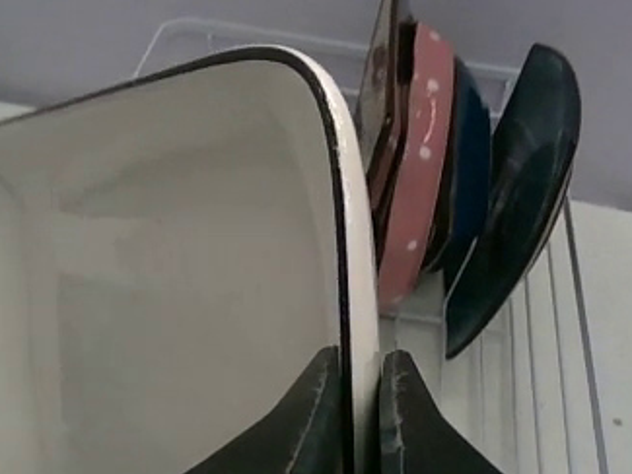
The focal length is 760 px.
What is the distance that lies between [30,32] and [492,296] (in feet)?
1.41

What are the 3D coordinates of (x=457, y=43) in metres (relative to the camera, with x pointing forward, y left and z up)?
(0.583, -0.109, 0.147)

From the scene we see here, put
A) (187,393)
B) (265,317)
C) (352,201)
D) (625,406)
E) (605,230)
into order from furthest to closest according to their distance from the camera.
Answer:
(605,230)
(625,406)
(187,393)
(265,317)
(352,201)

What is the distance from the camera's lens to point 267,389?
0.22 metres

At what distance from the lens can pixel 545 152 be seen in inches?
16.83

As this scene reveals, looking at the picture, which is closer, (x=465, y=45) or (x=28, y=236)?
(x=28, y=236)

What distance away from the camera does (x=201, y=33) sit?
0.61 metres

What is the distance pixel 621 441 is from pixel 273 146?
38.1 cm

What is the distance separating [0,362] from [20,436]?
0.03 m

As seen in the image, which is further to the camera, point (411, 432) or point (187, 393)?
point (187, 393)

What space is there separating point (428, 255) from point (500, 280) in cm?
4.9

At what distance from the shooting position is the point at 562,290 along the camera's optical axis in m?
0.58

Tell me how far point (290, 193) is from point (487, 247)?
28.1cm

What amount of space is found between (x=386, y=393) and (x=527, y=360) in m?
0.44

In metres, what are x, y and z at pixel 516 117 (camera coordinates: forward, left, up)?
(0.516, -0.137, 0.082)

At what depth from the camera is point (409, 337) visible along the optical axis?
1.769 ft

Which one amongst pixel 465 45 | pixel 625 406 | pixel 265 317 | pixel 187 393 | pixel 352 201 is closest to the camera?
pixel 352 201

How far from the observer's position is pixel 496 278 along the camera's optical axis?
43.5 centimetres

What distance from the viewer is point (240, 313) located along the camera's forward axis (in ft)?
0.77

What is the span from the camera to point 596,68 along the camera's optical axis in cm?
57.3

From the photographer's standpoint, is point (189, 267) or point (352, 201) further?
point (189, 267)

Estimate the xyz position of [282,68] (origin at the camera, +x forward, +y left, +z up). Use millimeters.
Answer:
(213, 8, 46)

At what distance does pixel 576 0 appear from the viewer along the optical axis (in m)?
0.54
